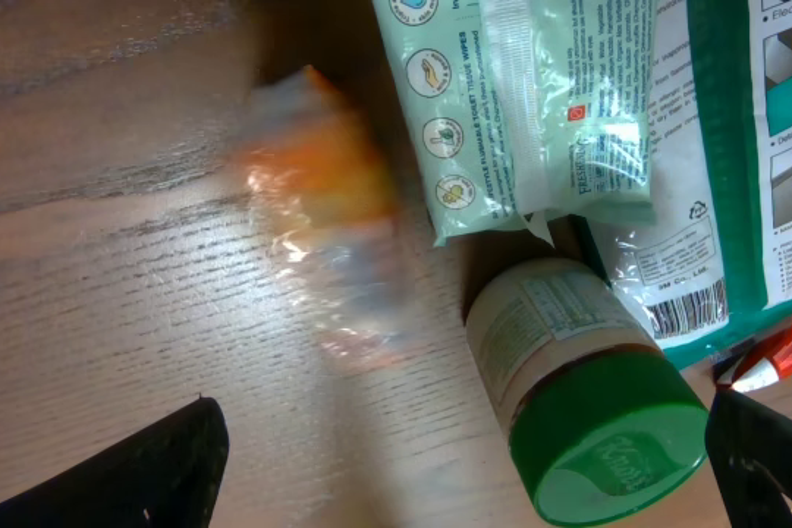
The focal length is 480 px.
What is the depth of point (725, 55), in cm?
15.4
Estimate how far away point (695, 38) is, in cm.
14.9
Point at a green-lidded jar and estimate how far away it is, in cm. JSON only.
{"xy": [600, 411], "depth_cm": 14.2}
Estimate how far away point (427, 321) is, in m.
0.210
